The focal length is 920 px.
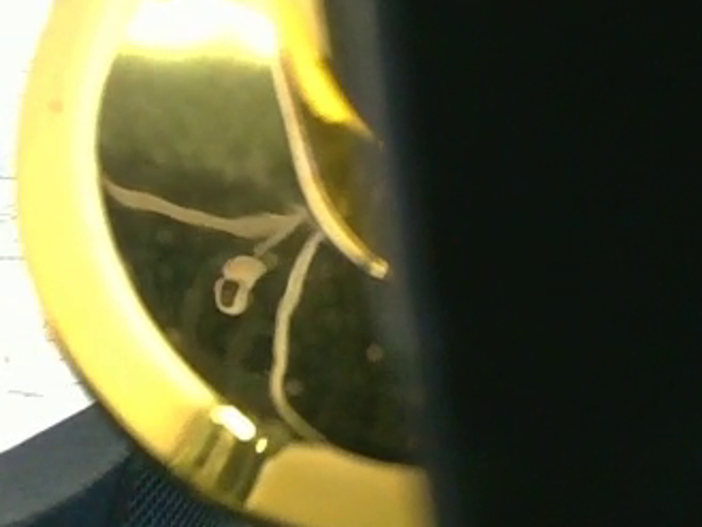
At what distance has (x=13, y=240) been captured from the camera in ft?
1.103

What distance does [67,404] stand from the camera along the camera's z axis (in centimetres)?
32.2

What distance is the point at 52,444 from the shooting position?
9.4 centimetres

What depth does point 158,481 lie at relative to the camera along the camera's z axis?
0.087 metres

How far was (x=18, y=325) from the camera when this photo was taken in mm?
330
